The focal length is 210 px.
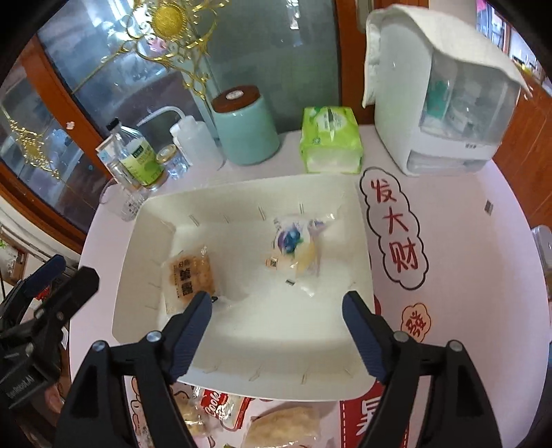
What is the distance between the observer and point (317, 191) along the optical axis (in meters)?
0.265

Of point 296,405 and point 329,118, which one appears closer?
point 296,405

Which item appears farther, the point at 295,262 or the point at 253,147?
the point at 253,147

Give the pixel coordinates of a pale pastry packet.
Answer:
(286, 427)

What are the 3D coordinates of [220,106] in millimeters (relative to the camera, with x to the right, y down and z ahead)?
(-95, -221, 298)

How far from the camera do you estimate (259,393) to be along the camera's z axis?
0.159 m

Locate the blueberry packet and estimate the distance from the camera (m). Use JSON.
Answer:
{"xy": [297, 248], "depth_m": 0.259}

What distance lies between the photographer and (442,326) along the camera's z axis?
20.8cm

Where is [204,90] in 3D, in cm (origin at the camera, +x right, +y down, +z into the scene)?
(-15.2, -30.7, 34.4)

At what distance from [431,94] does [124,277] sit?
54.8 cm

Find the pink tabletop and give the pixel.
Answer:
(483, 276)

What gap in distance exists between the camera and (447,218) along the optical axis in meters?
0.274

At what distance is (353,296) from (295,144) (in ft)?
1.223

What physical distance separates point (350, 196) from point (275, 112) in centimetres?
31.0

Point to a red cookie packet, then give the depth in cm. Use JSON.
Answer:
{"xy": [217, 407], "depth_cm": 20.3}

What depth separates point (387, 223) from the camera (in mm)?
293

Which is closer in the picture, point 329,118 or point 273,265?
point 273,265

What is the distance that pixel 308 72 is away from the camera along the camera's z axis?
1.095 feet

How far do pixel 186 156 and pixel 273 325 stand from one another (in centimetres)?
38.3

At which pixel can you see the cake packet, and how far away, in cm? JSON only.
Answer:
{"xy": [190, 276], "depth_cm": 26.2}

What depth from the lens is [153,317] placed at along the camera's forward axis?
0.917 ft

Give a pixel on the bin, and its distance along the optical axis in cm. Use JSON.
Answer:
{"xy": [359, 215], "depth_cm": 21.1}

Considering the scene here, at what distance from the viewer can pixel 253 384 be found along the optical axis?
0.190 m
